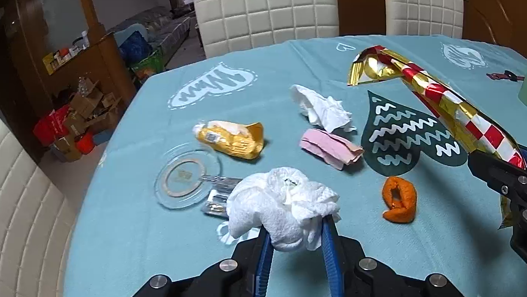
Q: If detections are sorted by top-left-origin y in ascending order, which comes first, the yellow snack wrapper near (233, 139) or the white tissue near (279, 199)?
A. the white tissue B. the yellow snack wrapper
A: B. the yellow snack wrapper
Q: If this scene were split into depth-ordered layers for compositing, would the layer for the yellow snack wrapper sit below the layer for the white tissue?
A. yes B. no
A: A. yes
Q: To make the yellow snack wrapper as far from the camera as the white tissue, which way would the yellow snack wrapper need to move, away from the camera or toward the camera?
A. away from the camera B. toward the camera
A: B. toward the camera
